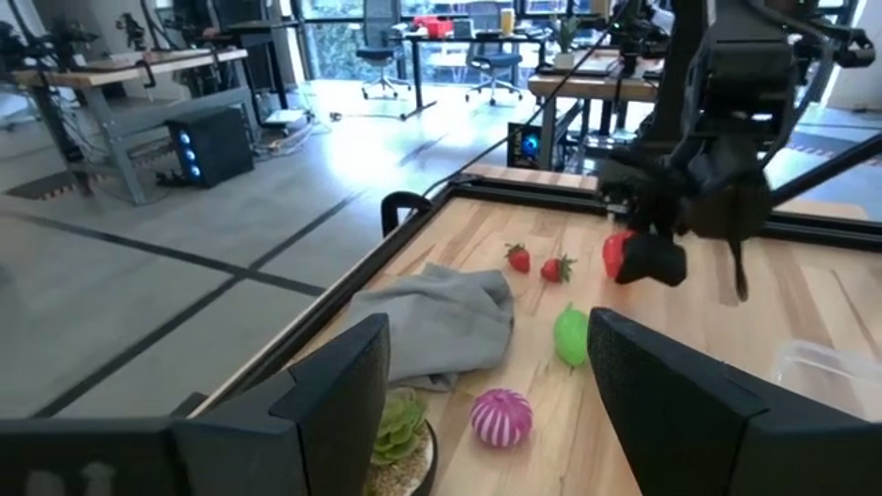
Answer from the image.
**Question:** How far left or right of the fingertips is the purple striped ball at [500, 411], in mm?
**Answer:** 38 mm to the right.

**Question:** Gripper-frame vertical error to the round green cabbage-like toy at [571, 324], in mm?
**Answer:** 188 mm down.

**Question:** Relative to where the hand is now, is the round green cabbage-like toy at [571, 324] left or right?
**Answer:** Right.

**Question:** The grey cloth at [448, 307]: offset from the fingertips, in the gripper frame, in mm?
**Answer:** 8 mm to the left; 177 mm down; 361 mm forward.

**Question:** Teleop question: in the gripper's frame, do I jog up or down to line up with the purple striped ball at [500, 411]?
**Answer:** Down.

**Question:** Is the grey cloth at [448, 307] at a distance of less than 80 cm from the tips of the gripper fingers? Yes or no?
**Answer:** Yes.

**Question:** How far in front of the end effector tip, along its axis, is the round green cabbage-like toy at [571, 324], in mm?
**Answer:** 342 mm.

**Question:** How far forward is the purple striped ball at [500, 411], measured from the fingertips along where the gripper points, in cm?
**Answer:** 23.0 cm.

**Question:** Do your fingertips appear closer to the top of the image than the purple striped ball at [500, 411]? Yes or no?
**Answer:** Yes.

